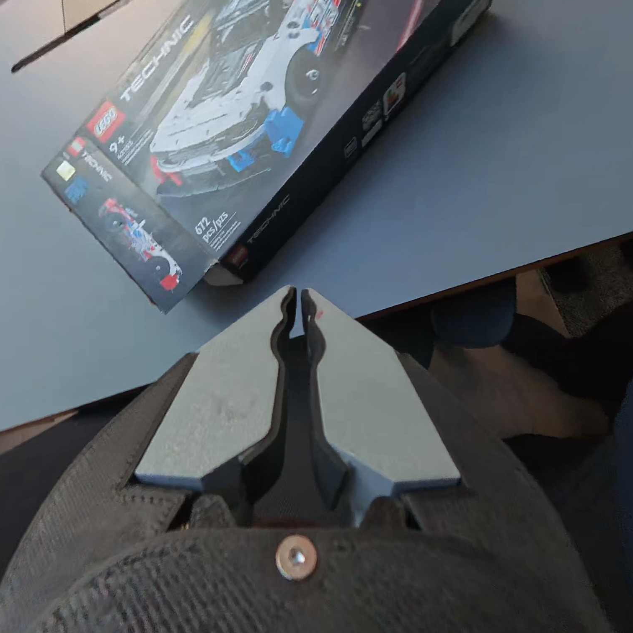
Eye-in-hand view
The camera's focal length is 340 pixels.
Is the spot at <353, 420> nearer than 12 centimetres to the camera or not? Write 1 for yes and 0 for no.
1
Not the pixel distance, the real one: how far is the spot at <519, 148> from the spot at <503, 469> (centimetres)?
36.1 centimetres
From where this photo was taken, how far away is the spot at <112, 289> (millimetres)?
416 millimetres
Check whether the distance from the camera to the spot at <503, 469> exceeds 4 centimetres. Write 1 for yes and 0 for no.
1
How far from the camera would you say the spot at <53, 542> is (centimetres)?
5.2 centimetres
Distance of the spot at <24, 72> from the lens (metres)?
0.548 metres
